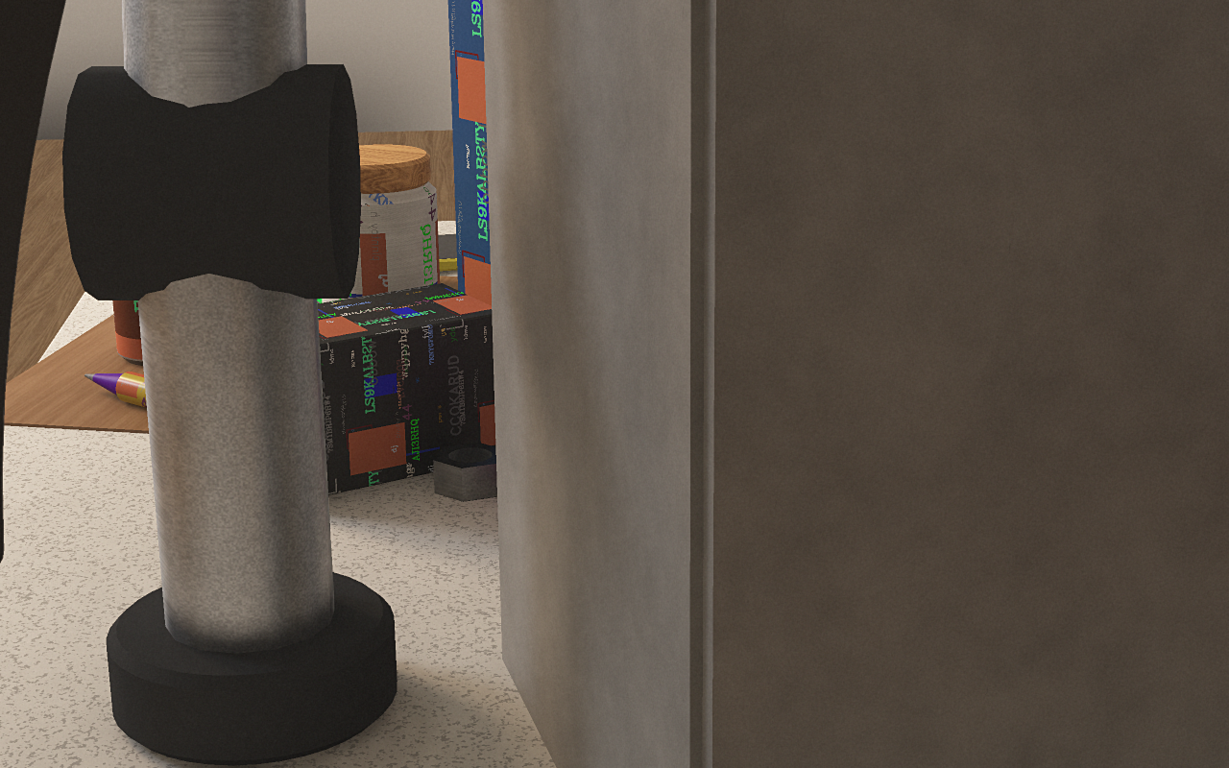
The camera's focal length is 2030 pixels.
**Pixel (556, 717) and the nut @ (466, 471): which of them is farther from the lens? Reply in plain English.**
That would be the nut @ (466, 471).

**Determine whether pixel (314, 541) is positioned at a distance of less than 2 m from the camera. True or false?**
true

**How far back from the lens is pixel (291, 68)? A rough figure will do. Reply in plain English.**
Approximately 0.68 m.

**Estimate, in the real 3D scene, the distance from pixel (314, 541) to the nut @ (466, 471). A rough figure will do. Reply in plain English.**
My estimate is 0.23 m.

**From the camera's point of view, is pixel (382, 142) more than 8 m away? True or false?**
false

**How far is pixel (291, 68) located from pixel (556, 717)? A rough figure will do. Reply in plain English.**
About 0.24 m apart.

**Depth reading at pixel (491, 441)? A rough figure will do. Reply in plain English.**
Depth: 1.01 m.

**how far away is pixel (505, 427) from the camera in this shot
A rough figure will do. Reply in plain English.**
Around 0.75 m.

